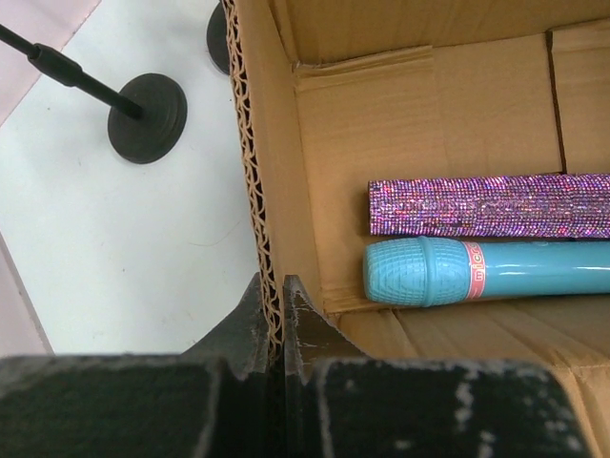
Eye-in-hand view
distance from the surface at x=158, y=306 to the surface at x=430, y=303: 302 millimetres.
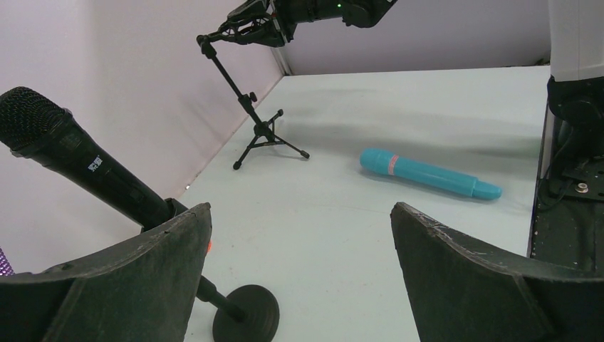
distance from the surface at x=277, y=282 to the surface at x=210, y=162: 432 millimetres.
